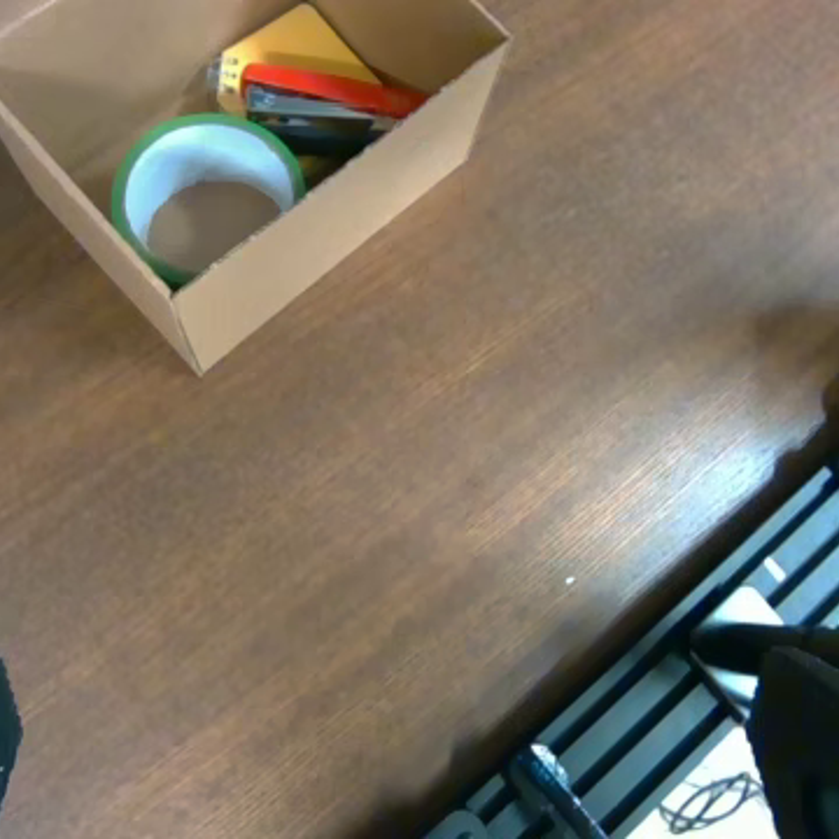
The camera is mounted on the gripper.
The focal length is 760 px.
Operator: In a 1x2 grid whose cells are indexed by increasing x, which cell contains the green tape roll near [213, 147], column 0 or column 1?
Robot: column 0
Operator: Suppose a hand presses on the camera-view right side of the green tape roll near [213, 147] and shoves it sideways; will the green tape roll near [213, 147] go toward the gripper or away from the gripper?
Robot: away from the gripper
